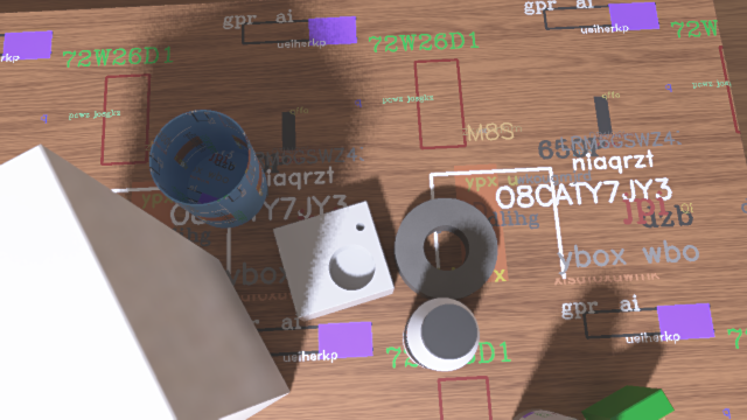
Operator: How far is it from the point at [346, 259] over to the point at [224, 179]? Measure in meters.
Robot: About 0.112 m
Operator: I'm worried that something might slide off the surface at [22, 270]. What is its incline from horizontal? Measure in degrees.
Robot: About 0°
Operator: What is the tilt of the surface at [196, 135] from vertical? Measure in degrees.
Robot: About 1°
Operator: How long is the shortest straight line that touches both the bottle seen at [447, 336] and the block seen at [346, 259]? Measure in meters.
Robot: About 0.020 m
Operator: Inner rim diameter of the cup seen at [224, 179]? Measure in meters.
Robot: About 0.061 m
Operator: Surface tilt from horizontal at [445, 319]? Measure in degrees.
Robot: About 0°
